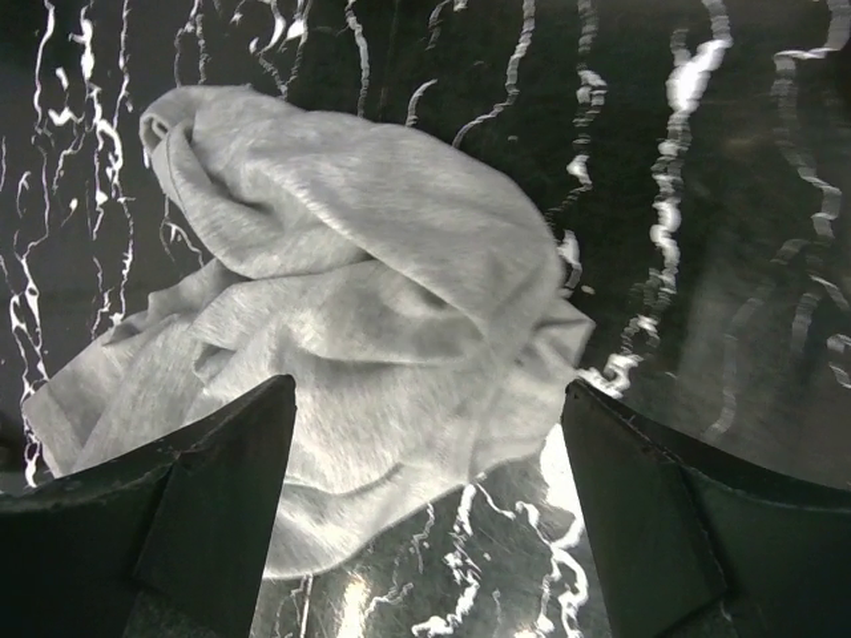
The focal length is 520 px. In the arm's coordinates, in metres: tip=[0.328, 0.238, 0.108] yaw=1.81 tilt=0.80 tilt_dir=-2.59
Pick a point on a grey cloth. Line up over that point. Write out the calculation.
Grey cloth: pixel (382, 271)
Going straight down, the gripper lands at: (464, 363)
Offset right in the image: about -0.029 m
Offset up in the image: about 0.034 m
Image right, in the arm's axes = (cos(yaw), sin(yaw)) = (cos(1.81), sin(1.81)) = (-0.237, 0.972)
Image up, in the arm's axes = (-sin(yaw), cos(yaw)) = (-0.972, -0.237)
Move = offset right * image right + offset up * image up = -0.029 * (-0.237, 0.972) + 0.034 * (-0.972, -0.237) = (-0.026, -0.036) m
Target = tip + move = (0.328, 0.238) + (-0.026, -0.036) = (0.302, 0.202) m
Distance to move = sqrt((-0.026)^2 + (-0.036)^2) = 0.044 m
Lined up before the move (within 0.02 m)? 0.044 >= 0.02, so no
